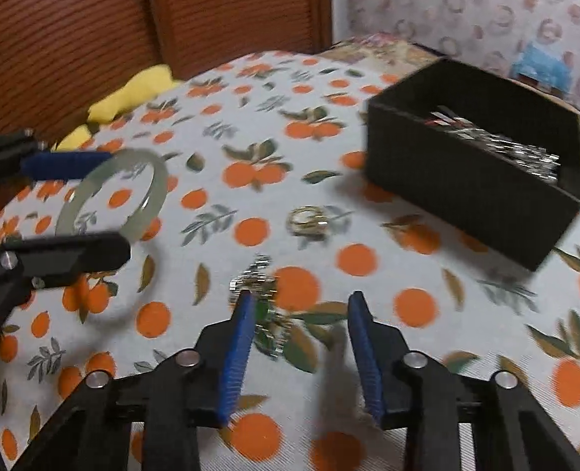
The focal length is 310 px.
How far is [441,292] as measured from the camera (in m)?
0.14

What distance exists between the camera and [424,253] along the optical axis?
0.509 ft

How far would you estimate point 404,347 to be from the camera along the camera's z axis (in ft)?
0.28

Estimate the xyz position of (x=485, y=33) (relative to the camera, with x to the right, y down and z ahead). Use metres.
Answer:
(1.192, -1.230, 1.309)

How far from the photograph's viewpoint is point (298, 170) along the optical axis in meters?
0.21

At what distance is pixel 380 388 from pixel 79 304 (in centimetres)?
17.6

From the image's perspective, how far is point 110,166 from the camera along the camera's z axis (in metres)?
0.15

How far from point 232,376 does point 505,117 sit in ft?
0.85

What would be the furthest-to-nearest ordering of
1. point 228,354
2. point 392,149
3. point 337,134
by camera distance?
1. point 337,134
2. point 392,149
3. point 228,354

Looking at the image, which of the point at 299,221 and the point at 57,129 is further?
the point at 57,129

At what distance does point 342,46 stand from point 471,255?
127.3 centimetres

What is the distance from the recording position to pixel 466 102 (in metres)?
0.21

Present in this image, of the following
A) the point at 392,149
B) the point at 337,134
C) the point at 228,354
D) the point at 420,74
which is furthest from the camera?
the point at 337,134

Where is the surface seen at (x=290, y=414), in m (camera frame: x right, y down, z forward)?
(0.000, 0.074, 0.113)

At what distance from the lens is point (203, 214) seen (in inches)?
7.54

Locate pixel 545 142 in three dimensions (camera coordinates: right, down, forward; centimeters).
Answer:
(20.2, -7.2, 17.5)

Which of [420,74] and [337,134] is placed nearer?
[420,74]

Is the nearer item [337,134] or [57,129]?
[337,134]

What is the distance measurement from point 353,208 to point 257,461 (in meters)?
0.14

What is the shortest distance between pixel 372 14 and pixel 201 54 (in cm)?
158.3

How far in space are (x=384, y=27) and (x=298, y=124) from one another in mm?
2109

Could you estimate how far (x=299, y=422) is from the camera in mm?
110

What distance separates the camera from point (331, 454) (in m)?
0.10
